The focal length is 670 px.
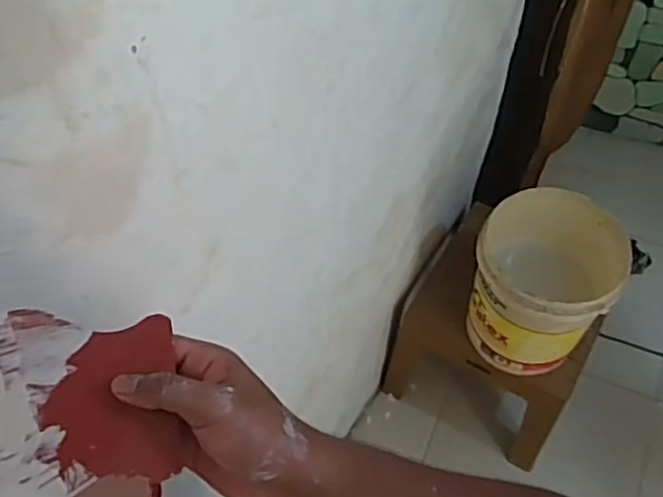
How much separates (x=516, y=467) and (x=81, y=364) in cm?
183.3

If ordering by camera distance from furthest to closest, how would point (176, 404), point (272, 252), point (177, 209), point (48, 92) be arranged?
point (272, 252) > point (177, 209) > point (48, 92) > point (176, 404)

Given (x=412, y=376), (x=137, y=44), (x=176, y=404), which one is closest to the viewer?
(x=176, y=404)

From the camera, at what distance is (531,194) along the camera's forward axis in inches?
60.95

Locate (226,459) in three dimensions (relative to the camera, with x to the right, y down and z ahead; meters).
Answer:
(-0.060, 0.120, 0.381)

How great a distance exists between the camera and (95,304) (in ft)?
2.008

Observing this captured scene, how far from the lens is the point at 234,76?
64.3cm

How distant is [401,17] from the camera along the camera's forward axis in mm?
935

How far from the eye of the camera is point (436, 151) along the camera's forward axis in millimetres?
1439

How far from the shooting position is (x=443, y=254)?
1.920m

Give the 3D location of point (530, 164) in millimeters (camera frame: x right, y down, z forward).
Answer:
(546, -227, 1850)

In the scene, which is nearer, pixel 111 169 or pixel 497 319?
pixel 111 169

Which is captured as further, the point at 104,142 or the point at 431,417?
the point at 431,417

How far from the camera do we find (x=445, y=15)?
1091 mm

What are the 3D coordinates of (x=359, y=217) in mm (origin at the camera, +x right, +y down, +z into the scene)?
(51, -54, 1201)

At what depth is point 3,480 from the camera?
0.374 meters

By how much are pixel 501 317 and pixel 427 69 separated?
0.619 meters

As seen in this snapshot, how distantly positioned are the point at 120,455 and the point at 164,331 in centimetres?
7.7

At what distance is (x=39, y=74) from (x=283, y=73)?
1.065 feet

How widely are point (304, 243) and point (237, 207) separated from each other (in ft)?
0.877

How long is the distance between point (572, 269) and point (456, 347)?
1.691 ft

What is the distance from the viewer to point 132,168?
56.9cm

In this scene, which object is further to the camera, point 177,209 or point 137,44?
point 177,209
